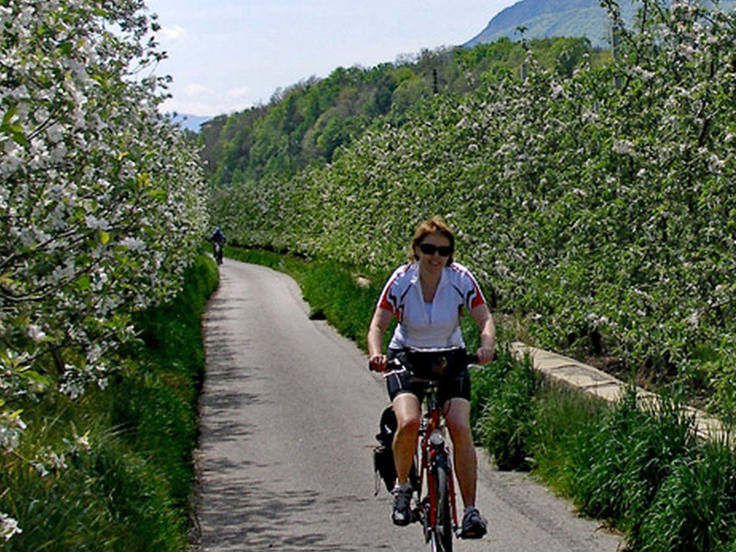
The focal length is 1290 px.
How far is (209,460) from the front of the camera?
13.6m

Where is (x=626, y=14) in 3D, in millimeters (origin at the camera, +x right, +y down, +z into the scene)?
(2937, -2965, 14389)

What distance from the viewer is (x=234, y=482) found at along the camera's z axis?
12.2 meters

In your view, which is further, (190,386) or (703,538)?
(190,386)

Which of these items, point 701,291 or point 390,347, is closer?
point 390,347

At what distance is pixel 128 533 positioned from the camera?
787 centimetres

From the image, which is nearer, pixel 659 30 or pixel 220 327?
pixel 659 30

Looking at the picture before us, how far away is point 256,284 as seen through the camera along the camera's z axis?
5015 centimetres

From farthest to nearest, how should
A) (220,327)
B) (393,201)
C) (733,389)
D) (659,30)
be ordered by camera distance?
(220,327), (393,201), (659,30), (733,389)

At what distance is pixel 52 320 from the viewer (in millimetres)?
7922

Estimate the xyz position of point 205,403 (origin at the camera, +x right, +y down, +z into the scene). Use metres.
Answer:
(-2.23, 1.76, 18.30)

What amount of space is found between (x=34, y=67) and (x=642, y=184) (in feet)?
22.8

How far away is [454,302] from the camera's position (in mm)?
8160

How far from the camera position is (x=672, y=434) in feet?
28.2

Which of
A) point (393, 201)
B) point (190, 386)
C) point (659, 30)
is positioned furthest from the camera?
point (393, 201)

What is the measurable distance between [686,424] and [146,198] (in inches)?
155

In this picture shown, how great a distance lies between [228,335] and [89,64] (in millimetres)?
20581

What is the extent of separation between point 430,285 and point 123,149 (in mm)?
6272

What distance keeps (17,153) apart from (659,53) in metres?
8.94

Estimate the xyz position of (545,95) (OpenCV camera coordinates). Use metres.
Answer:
(2.39, -2.44, 17.21)

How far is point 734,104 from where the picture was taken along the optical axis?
33.7ft

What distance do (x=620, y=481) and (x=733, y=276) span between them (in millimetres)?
2258

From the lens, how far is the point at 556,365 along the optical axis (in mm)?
12586
